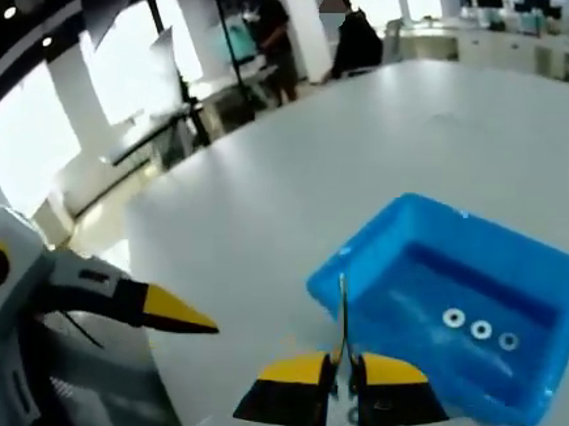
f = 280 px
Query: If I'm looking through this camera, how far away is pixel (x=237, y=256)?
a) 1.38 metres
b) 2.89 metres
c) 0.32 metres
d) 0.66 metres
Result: c
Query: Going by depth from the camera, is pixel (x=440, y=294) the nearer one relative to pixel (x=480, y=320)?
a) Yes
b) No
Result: b
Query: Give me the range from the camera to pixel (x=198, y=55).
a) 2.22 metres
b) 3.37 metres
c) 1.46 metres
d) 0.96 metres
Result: b
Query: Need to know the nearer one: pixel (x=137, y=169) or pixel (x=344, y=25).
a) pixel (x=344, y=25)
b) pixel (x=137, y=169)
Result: a
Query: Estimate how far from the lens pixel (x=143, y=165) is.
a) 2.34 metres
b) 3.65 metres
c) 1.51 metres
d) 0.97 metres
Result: b
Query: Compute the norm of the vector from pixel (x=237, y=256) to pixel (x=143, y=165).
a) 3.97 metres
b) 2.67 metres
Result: a
